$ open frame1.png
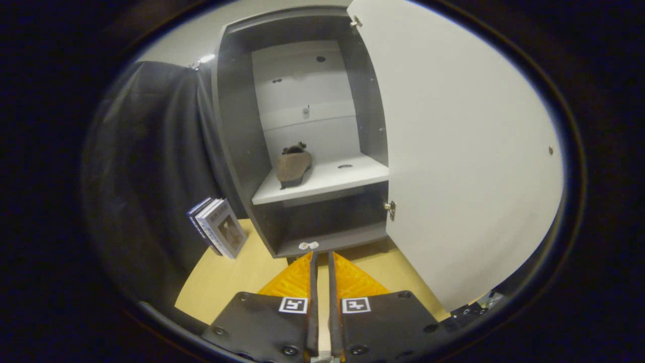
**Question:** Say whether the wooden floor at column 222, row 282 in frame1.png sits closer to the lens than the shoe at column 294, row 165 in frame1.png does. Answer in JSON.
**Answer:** {"value": false}

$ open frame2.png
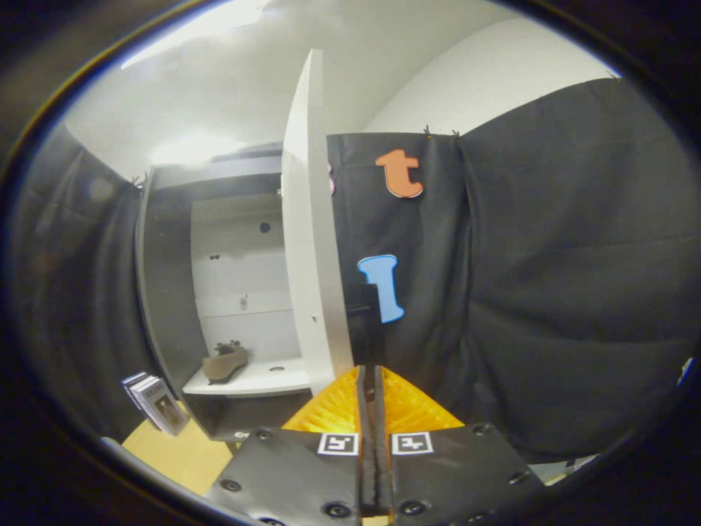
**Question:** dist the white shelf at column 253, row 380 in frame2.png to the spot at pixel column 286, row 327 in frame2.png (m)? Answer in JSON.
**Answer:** {"value_m": 0.283}

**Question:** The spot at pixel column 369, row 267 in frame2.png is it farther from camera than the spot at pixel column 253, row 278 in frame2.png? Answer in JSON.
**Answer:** {"value": true}

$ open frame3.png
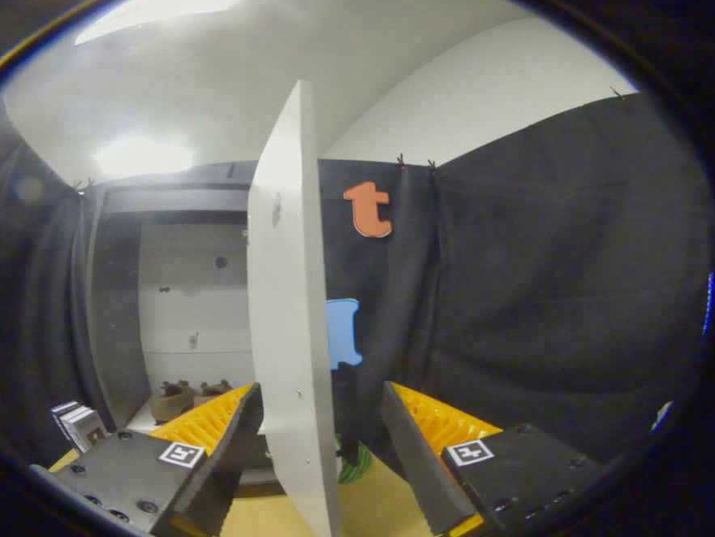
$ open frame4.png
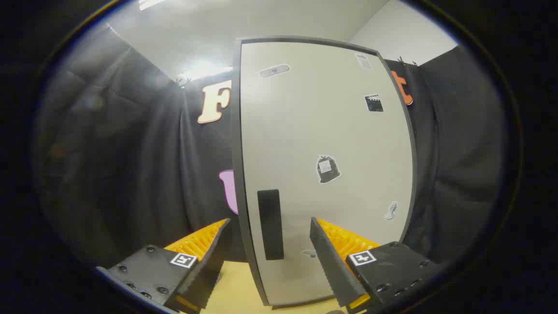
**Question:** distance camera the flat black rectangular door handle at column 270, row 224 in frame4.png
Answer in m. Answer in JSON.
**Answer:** {"value_m": 0.219}

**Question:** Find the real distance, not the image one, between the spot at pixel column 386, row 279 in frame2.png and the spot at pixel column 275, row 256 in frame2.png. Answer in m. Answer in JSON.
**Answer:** {"value_m": 0.470}

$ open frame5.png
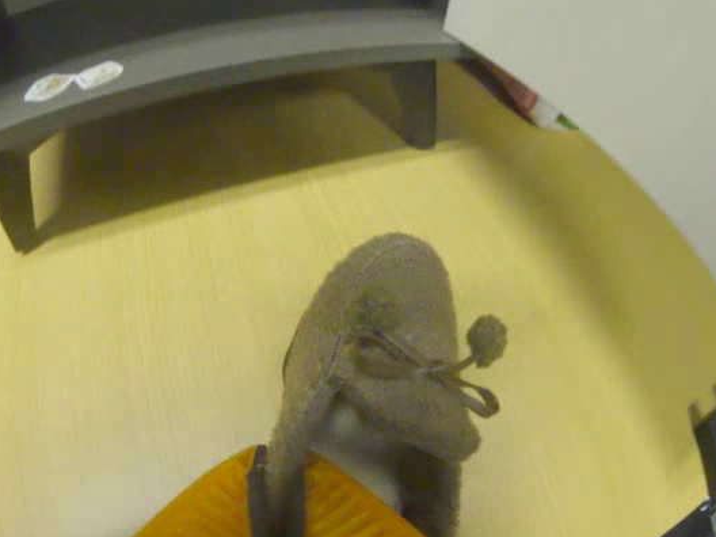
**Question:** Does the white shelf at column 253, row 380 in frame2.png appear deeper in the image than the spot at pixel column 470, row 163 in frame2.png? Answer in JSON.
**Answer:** {"value": false}

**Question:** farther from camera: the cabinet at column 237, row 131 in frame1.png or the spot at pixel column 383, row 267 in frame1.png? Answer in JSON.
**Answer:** {"value": "spot at pixel column 383, row 267 in frame1.png"}

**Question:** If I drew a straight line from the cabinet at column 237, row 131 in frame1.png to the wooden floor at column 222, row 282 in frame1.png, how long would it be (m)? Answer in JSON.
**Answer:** {"value_m": 0.591}

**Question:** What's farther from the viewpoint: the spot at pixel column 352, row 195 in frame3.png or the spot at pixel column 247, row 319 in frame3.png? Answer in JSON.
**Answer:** {"value": "spot at pixel column 352, row 195 in frame3.png"}

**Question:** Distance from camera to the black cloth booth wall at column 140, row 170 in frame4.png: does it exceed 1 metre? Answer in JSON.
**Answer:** {"value": false}

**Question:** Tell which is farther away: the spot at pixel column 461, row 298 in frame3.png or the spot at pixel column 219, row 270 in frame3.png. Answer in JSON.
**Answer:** {"value": "spot at pixel column 461, row 298 in frame3.png"}

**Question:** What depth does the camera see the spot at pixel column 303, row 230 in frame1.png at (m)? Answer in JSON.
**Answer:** {"value_m": 0.524}

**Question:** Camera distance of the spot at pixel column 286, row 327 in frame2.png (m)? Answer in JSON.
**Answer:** {"value_m": 0.763}

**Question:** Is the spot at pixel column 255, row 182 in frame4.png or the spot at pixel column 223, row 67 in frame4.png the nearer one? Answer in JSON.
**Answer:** {"value": "spot at pixel column 255, row 182 in frame4.png"}

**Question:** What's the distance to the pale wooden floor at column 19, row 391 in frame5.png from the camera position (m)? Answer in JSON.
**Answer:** {"value_m": 0.195}

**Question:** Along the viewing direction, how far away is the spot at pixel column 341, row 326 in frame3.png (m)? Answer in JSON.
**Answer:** {"value_m": 1.015}

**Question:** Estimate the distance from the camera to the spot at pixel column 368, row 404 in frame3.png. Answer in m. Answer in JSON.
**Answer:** {"value_m": 0.999}

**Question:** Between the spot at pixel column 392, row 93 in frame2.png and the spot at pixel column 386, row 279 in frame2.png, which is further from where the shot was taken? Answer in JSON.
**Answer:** {"value": "spot at pixel column 392, row 93 in frame2.png"}

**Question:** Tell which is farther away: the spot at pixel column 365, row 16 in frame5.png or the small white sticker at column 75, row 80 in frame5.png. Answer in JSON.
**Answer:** {"value": "spot at pixel column 365, row 16 in frame5.png"}

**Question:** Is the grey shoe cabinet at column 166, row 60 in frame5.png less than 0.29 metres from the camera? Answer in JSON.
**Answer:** {"value": true}

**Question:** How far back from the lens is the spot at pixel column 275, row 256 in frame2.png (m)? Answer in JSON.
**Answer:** {"value_m": 0.785}

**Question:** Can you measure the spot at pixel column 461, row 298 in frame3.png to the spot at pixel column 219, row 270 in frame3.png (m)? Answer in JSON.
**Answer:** {"value_m": 0.901}

